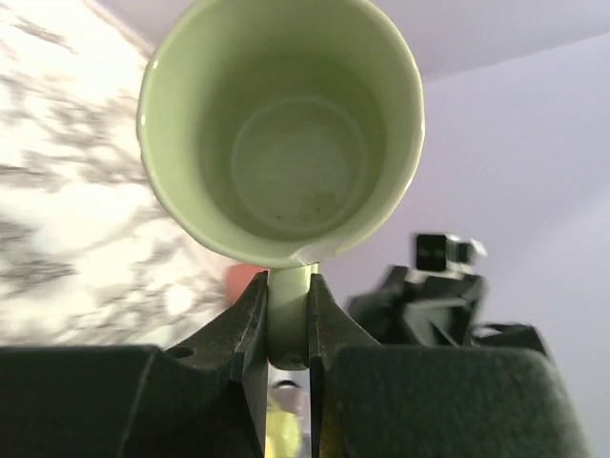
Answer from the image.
The spot at [88, 331] vs the spot at [221, 123]: is the first one nearer the camera? True or false?
Answer:
false
Depth check: which is nearer the camera, the spot at [356, 57] or the spot at [570, 300]?
Answer:
That's the spot at [356, 57].
Judging from the image, how far is the spot at [221, 123] from the spot at [570, 300]? Round it.
Answer:
~34 inches
Give me the range from the camera to the spot at [181, 145]. Round it.
Answer:
The spot at [181, 145] sits about 5 inches away.
Is it the spot at [555, 126] or the spot at [314, 225] that's farther from the camera?
Answer:
The spot at [555, 126] sits farther back.
